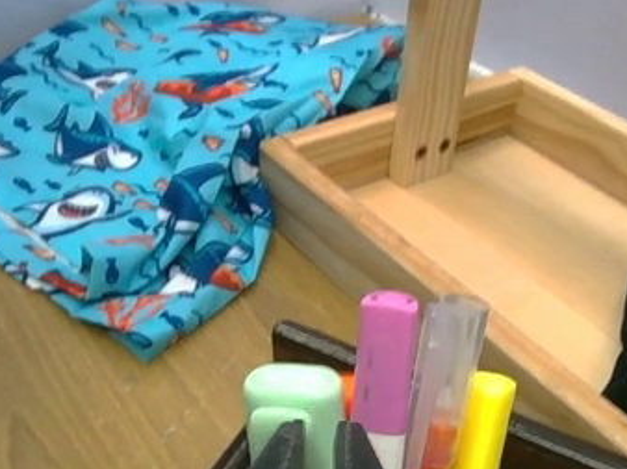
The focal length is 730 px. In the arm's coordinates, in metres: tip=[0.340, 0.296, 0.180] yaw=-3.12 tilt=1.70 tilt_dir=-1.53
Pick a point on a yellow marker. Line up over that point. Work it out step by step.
Yellow marker: at (485, 423)
Where the gripper would land: (319, 453)
Error right in the image ≈ 0.038 m
Error up in the image ≈ 0.015 m
Image right, in the arm's axes = (cos(yaw), sin(yaw)) = (cos(-3.12), sin(-3.12)) = (-1.000, -0.022)
Image up, in the arm's axes = (-sin(yaw), cos(yaw)) = (0.022, -1.000)
Move = error right × image right + error up × image up = 0.038 × (-1.000, -0.022) + 0.015 × (0.022, -1.000) = (-0.038, -0.016) m
New position = tip + move = (0.340, 0.296) + (-0.038, -0.016) = (0.302, 0.280) m
Length of the move = √((-0.038)² + (-0.016)²) = 0.041 m
Lined up already (within 0.02 m)? 0.041 ≥ 0.02, so no
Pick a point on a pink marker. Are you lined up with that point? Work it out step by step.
Pink marker: at (388, 351)
Where the gripper would land: (319, 453)
Error right in the image ≈ 0.013 m
Error up in the image ≈ 0.016 m
Image right, in the arm's axes = (cos(yaw), sin(yaw)) = (cos(-3.12), sin(-3.12)) = (-1.000, -0.022)
Image up, in the arm's axes = (-sin(yaw), cos(yaw)) = (0.022, -1.000)
Move = error right × image right + error up × image up = 0.013 × (-1.000, -0.022) + 0.016 × (0.022, -1.000) = (-0.013, -0.016) m
New position = tip + move = (0.340, 0.296) + (-0.013, -0.016) = (0.327, 0.280) m
Length of the move = √((-0.013)² + (-0.016)²) = 0.021 m
Lined up (within 0.02 m)? 0.021 ≥ 0.02, so no
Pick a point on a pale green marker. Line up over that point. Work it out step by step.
Pale green marker: at (292, 393)
Where the gripper would land: (319, 453)
Error right in the image ≈ -0.007 m
Error up in the image ≈ 0.013 m
Image right, in the arm's axes = (cos(yaw), sin(yaw)) = (cos(-3.12), sin(-3.12)) = (-1.000, -0.022)
Image up, in the arm's axes = (-sin(yaw), cos(yaw)) = (0.022, -1.000)
Move = error right × image right + error up × image up = -0.007 × (-1.000, -0.022) + 0.013 × (0.022, -1.000) = (0.007, -0.013) m
New position = tip + move = (0.340, 0.296) + (0.007, -0.013) = (0.347, 0.283) m
Length of the move = √(0.007² + (-0.013)²) = 0.015 m
Lined up already (within 0.02 m)? 0.015 < 0.02, so yes
